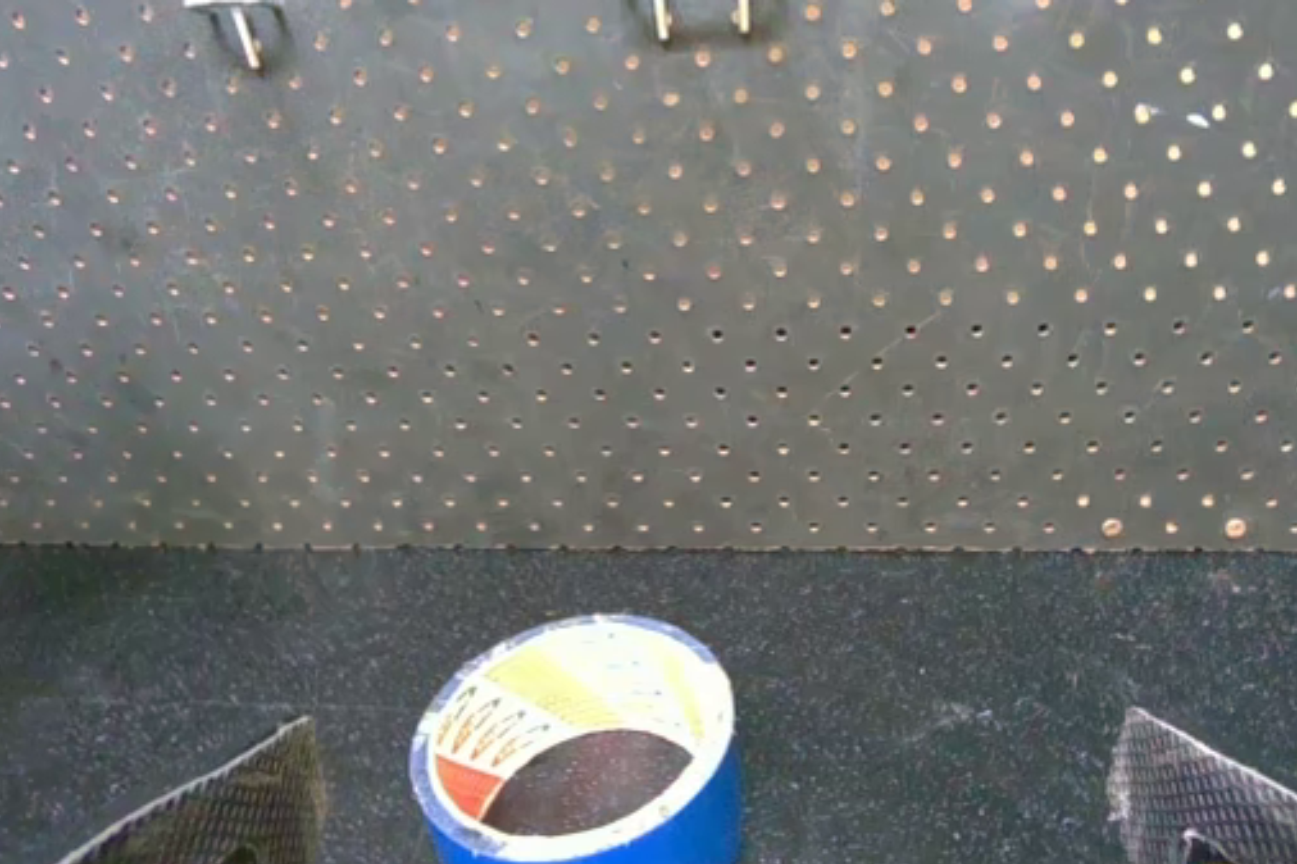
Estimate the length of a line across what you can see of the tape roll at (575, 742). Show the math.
Physical span ≈ 9.2 cm
Edges: (411, 767), (739, 767)
Apparent span = 739 - 411 = 328 px
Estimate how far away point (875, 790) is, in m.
0.27
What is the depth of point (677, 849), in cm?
22.3
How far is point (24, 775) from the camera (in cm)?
29.7
